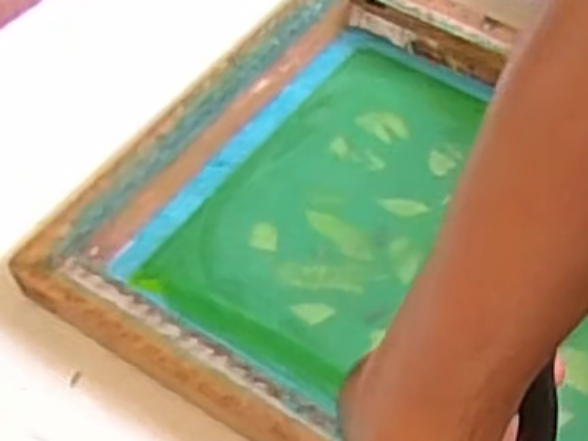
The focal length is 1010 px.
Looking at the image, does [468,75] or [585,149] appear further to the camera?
[468,75]

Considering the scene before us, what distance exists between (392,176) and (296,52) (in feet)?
0.406

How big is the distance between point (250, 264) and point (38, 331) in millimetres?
137

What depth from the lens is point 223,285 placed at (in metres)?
0.648

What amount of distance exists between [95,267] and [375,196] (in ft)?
0.622

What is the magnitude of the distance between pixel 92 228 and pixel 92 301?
0.053 meters

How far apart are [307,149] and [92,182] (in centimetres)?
14.8

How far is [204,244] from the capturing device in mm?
667

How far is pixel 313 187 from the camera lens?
0.692 meters

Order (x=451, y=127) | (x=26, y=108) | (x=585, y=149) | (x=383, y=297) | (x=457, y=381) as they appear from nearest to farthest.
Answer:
(x=585, y=149)
(x=457, y=381)
(x=383, y=297)
(x=451, y=127)
(x=26, y=108)

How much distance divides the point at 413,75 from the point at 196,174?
0.183 meters

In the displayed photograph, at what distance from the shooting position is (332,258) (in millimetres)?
657

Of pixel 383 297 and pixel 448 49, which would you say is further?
pixel 448 49

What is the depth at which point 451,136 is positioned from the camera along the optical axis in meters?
0.706

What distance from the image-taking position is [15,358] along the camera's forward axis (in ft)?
2.077

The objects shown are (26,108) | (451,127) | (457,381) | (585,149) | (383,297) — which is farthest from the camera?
(26,108)

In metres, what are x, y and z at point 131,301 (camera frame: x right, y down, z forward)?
(-0.097, 0.049, 0.613)

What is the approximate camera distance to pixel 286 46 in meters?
0.739

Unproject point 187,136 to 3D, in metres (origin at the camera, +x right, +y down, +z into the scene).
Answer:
(-0.070, -0.055, 0.681)

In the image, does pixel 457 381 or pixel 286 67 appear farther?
pixel 286 67

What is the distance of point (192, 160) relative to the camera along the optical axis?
0.678 metres

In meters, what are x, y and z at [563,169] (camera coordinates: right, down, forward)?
(0.077, -0.014, 0.283)

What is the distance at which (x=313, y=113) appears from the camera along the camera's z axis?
2.421ft
